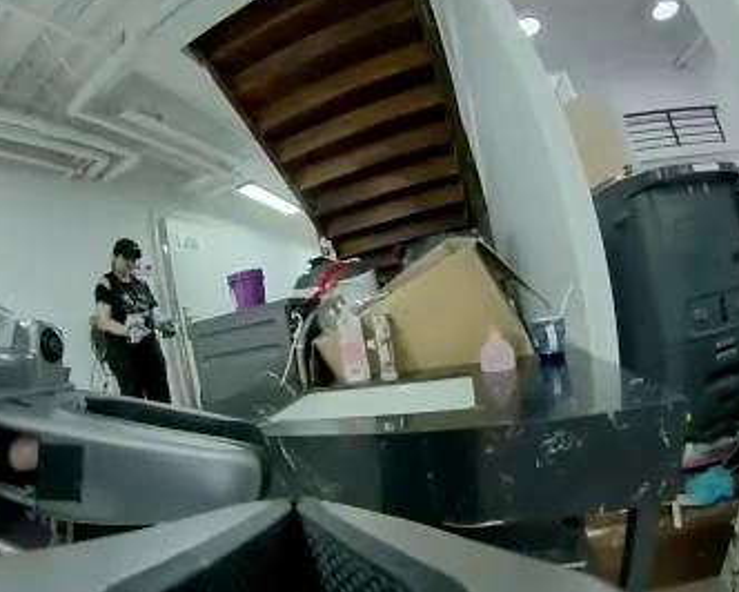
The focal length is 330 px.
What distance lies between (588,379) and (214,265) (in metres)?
3.423

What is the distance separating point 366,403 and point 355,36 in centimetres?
199.8

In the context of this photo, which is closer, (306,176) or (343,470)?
(343,470)

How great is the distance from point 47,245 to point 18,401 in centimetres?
267.2

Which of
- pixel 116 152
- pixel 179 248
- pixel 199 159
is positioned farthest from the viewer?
pixel 179 248

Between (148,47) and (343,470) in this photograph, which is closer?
(343,470)

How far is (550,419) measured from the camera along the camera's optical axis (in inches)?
16.42

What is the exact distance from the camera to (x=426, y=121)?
2.297 metres

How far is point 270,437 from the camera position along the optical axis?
52.7cm

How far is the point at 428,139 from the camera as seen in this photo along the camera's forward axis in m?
2.337

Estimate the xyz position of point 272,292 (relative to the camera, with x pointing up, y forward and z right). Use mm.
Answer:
(55, 4067, -1197)

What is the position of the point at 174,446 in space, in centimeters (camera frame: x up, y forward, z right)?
(-4.7, 8.6, -6.0)

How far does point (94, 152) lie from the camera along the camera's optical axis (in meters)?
1.886

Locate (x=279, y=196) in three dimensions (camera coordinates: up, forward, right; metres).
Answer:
(1.177, 3.792, -1.021)

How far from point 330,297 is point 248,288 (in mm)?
396

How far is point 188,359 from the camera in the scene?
2627 mm

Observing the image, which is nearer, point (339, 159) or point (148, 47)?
point (148, 47)

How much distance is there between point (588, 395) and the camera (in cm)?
47.9

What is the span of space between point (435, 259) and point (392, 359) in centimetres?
62.6

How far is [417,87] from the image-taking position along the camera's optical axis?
2.093 metres

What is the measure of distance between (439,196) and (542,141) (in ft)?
5.773

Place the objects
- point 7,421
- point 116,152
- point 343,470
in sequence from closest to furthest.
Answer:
point 7,421 < point 343,470 < point 116,152

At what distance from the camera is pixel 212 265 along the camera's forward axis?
3253 millimetres
